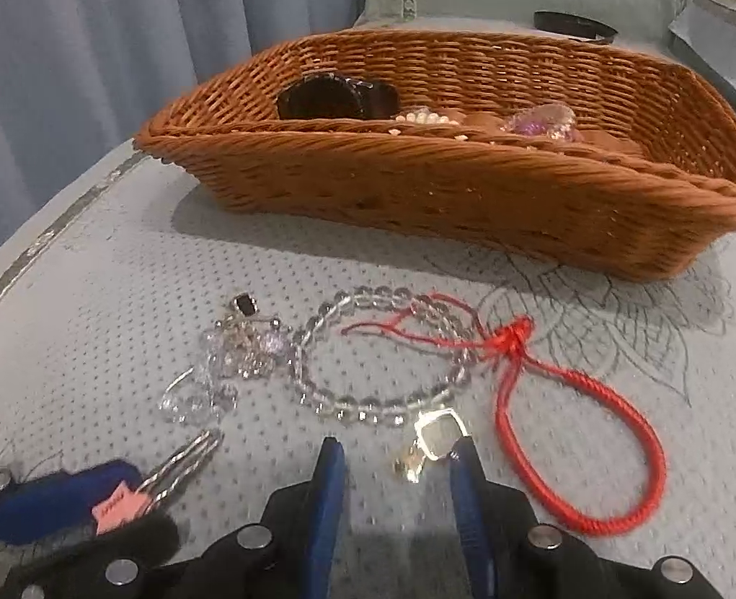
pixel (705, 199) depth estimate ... 4 inches
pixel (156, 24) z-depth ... 21 inches
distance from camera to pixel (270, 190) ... 8 inches
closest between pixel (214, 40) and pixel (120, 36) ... Pixel (120, 36)
